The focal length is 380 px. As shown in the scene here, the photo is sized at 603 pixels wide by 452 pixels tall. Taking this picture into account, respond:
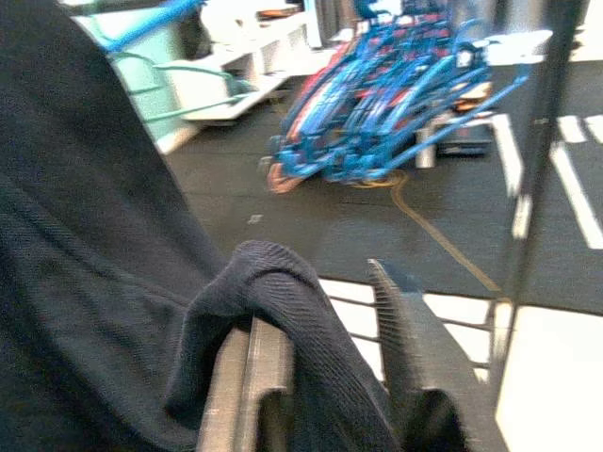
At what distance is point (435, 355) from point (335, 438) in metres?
0.026

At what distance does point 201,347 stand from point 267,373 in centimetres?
2.6

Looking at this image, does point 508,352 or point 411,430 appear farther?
point 508,352

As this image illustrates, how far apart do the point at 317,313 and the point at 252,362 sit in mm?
16

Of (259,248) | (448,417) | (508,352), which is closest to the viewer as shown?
(448,417)

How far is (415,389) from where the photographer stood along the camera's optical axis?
0.065 metres

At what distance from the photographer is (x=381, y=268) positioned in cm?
9.7

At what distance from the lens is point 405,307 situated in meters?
0.081

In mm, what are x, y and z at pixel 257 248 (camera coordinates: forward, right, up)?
(88, -10, -7)

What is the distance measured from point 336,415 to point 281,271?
30mm

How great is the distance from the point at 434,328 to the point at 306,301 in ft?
0.085

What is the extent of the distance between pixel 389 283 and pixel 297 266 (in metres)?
0.023

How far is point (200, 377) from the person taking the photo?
0.089m

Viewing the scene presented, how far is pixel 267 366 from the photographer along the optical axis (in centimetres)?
6.9

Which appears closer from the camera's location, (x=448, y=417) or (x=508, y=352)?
(x=448, y=417)

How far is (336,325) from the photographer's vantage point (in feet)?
0.260

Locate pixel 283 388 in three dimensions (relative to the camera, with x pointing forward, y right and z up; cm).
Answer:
(6.6, -0.3, -2.9)

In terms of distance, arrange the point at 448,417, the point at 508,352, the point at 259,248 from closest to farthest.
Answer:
the point at 448,417
the point at 259,248
the point at 508,352

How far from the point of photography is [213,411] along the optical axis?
0.064 meters

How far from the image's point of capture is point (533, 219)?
0.530 m

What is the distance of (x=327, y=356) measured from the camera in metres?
0.073

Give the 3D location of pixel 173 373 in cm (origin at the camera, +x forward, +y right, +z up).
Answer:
(9.0, -3.0, -3.7)
